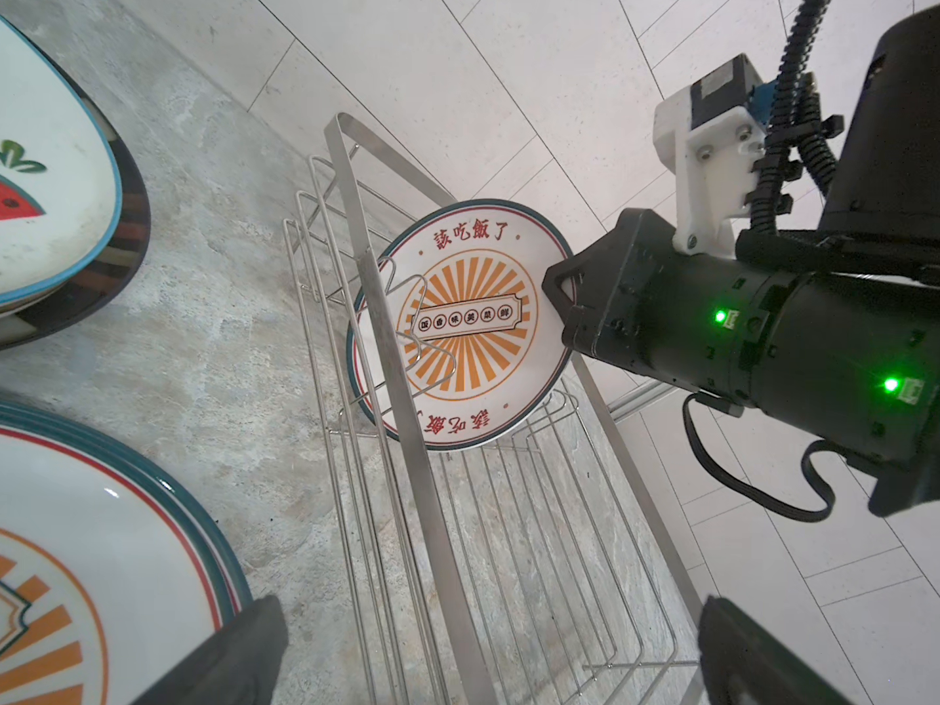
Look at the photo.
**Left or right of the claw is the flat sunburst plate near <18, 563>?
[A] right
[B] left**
[B]

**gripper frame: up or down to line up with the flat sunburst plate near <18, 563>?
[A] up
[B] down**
[B]

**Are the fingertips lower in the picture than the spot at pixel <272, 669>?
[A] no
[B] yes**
[A]

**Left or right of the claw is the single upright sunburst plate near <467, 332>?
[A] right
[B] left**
[B]

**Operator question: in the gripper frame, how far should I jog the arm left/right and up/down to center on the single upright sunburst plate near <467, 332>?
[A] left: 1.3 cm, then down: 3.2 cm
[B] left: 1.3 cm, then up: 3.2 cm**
[A]

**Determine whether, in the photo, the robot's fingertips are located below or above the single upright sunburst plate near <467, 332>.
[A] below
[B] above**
[A]

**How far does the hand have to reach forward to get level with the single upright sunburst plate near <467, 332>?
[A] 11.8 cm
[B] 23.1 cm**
[B]

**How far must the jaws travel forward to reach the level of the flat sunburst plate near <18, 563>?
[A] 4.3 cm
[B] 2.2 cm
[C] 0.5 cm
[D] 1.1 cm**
[A]

